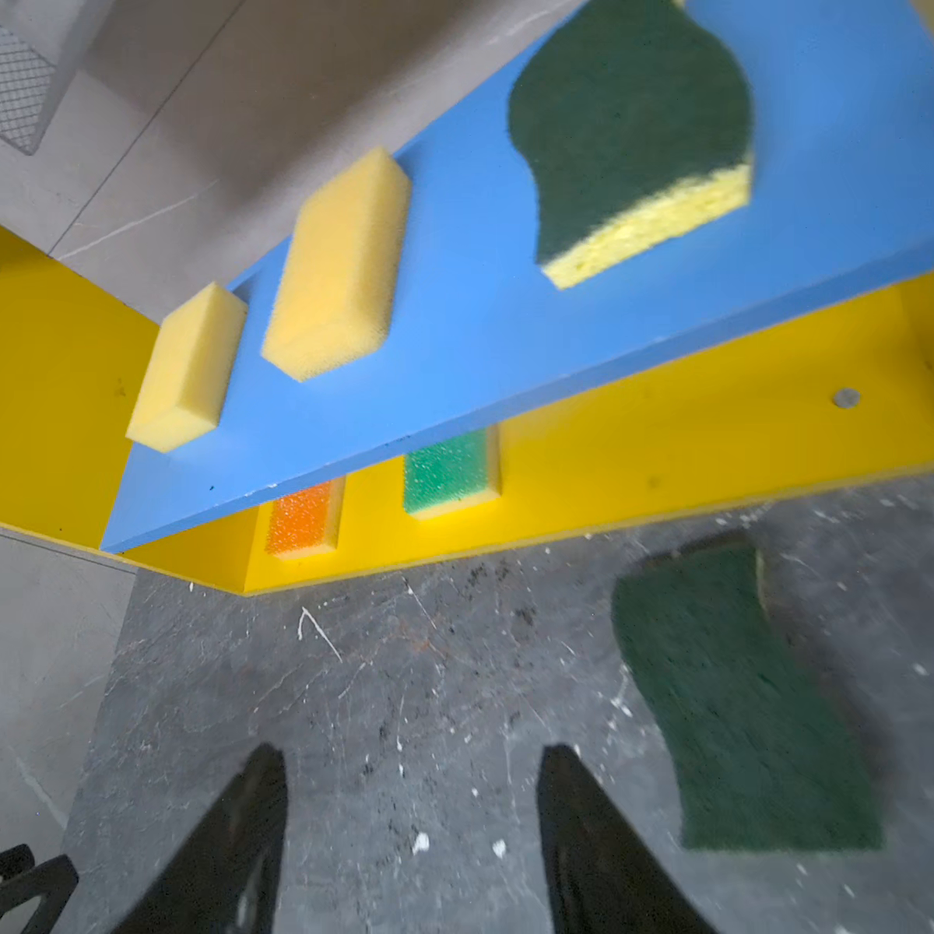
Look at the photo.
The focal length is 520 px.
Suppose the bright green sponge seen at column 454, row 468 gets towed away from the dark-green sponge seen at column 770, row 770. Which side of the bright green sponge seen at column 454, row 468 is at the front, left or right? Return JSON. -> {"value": "left"}
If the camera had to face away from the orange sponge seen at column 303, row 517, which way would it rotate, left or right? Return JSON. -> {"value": "right"}
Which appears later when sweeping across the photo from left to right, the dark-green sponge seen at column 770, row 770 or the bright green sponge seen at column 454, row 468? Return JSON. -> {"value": "the dark-green sponge"}
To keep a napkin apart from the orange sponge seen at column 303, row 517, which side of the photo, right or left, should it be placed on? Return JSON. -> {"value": "right"}
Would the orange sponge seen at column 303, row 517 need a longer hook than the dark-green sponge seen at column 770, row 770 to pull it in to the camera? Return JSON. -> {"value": "yes"}
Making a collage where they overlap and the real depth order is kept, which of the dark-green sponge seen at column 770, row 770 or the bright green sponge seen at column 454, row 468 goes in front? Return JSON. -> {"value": "the dark-green sponge"}
